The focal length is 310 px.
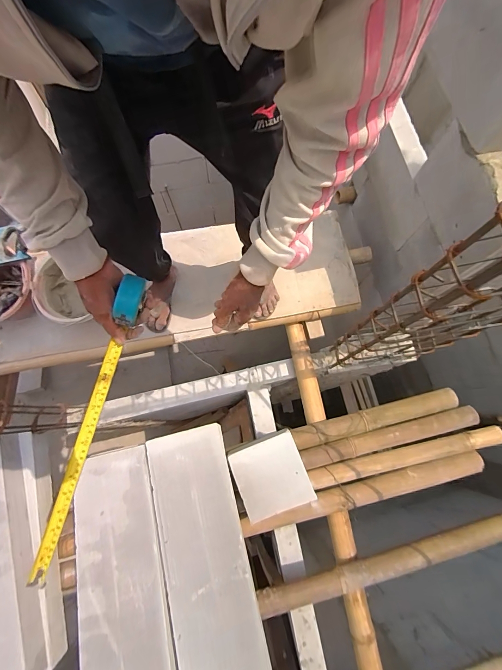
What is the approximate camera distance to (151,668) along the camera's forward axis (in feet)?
2.319

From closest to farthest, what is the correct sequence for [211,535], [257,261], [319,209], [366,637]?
1. [319,209]
2. [257,261]
3. [211,535]
4. [366,637]

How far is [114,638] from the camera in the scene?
724 mm

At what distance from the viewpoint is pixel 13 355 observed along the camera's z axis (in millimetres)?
1075

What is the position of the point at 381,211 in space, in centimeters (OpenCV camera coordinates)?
(48.4, -45.7, 113.8)

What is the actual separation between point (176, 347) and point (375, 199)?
7.212ft

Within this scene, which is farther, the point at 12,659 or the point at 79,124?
the point at 12,659

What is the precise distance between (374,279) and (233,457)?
92.2cm

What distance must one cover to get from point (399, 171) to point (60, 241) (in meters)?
1.023

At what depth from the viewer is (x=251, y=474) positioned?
929 mm

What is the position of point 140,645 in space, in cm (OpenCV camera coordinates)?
(-25.4, 71.3, 72.3)

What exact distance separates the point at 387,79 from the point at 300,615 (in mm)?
1354

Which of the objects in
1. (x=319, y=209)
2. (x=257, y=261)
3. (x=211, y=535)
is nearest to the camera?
(x=319, y=209)

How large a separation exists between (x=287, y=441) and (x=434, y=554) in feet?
1.893

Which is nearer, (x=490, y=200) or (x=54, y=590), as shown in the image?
(x=490, y=200)

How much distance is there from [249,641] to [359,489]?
48.3cm

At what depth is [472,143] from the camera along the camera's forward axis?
0.714 metres

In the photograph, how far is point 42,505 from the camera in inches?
35.29

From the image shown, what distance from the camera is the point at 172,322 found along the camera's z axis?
3.562 feet

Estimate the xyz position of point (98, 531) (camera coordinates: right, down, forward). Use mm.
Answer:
(-388, 500, 799)

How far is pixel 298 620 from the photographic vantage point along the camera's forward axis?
101.4cm

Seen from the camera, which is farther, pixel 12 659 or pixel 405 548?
pixel 405 548

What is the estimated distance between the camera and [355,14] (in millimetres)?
201
